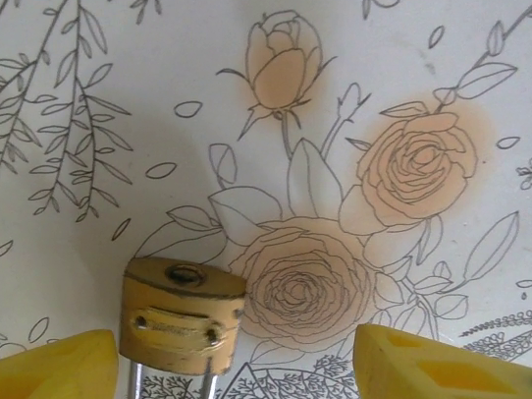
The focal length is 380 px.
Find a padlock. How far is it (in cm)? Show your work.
Pixel: (184, 313)
Edges: (119, 347), (233, 353)
Span in pixels = √((233 - 119)² + (353 - 347)²) = 114 px
Real span ≈ 2.9 cm
Distance = focal length × real span / span in pixels = 380 × 2.9 / 114 = 9.7 cm
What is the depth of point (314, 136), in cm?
8.6
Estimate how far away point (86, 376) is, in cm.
7.7
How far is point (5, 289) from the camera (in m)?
0.103
